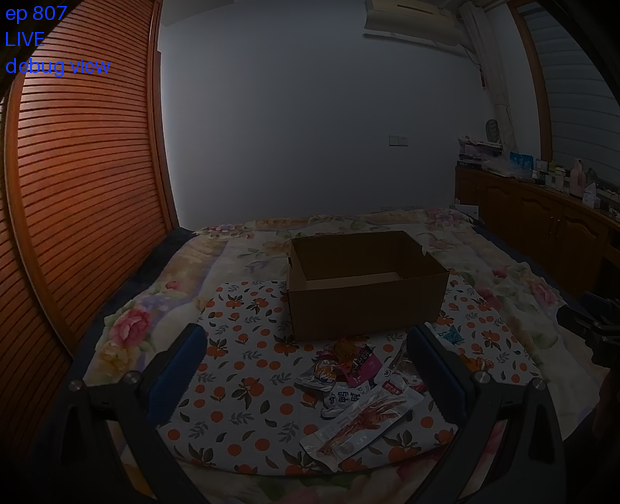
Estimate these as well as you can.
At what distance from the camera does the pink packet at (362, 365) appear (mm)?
354
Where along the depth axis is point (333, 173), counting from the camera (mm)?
1829
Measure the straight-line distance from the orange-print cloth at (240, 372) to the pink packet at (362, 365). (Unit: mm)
211
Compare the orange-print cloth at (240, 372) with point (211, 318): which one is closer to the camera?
orange-print cloth at (240, 372)
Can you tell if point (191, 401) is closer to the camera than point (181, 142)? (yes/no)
yes
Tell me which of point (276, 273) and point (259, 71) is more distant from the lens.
point (259, 71)
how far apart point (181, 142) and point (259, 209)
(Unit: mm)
925
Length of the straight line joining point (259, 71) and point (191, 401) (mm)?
2060
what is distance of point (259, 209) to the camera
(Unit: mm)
1938
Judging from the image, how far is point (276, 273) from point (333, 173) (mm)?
1336
